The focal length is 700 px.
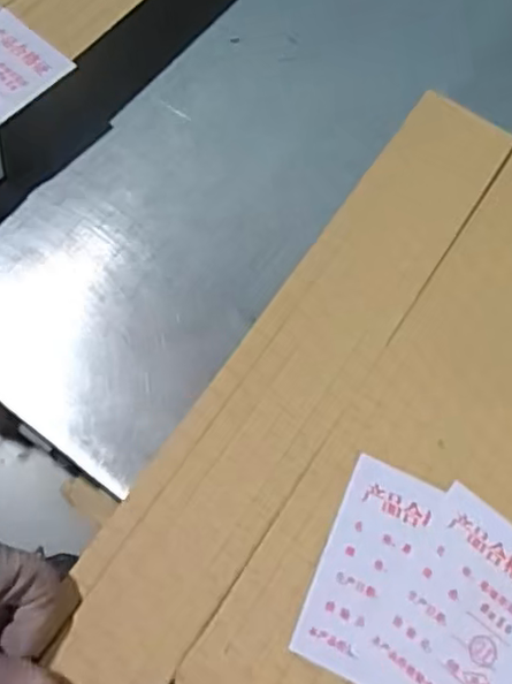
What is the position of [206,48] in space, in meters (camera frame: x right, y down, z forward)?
(-0.042, -0.249, 0.566)

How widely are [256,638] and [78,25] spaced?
41.0cm

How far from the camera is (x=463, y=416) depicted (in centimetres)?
42.9

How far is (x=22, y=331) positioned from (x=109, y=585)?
0.186 metres

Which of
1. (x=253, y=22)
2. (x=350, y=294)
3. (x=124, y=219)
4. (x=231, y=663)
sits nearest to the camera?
(x=231, y=663)

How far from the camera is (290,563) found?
0.393 metres

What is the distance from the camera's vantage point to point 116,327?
1.598ft

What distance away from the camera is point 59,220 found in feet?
1.647

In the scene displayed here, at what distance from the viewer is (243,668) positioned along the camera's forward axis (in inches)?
14.90

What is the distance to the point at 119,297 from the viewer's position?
494mm

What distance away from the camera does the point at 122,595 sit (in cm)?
38.2

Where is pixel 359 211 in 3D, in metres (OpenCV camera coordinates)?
(0.069, -0.089, 0.461)

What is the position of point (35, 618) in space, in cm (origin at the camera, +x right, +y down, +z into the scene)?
(-10.4, 12.7, 35.4)

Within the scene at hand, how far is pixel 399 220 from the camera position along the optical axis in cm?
46.0

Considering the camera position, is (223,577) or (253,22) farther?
(253,22)

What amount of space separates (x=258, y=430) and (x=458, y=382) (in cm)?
12.5

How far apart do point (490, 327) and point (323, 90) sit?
0.239m

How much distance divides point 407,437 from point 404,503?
3.7 cm

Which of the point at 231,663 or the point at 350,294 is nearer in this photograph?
the point at 231,663

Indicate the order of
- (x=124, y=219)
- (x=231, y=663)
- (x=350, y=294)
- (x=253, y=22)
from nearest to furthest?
1. (x=231, y=663)
2. (x=350, y=294)
3. (x=124, y=219)
4. (x=253, y=22)

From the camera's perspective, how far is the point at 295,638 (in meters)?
0.382

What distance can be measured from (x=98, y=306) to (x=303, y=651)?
9.79 inches
